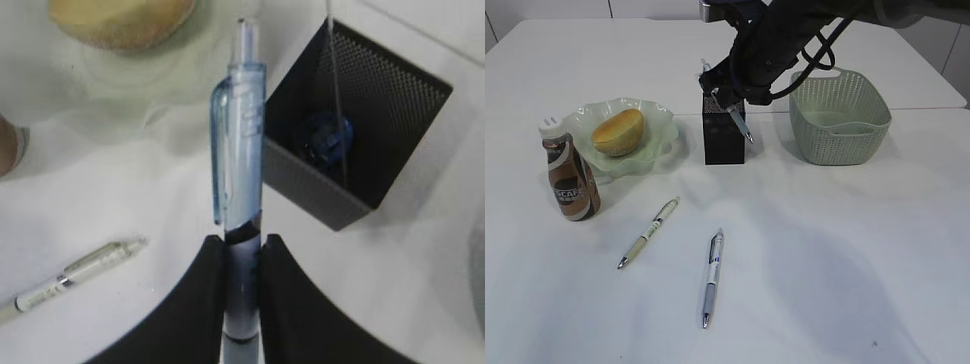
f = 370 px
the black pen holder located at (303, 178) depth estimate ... 200 mm.
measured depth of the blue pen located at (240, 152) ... 104 mm.
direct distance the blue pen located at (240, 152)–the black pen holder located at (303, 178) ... 102 mm.
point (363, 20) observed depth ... 315 mm.
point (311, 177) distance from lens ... 188 mm.
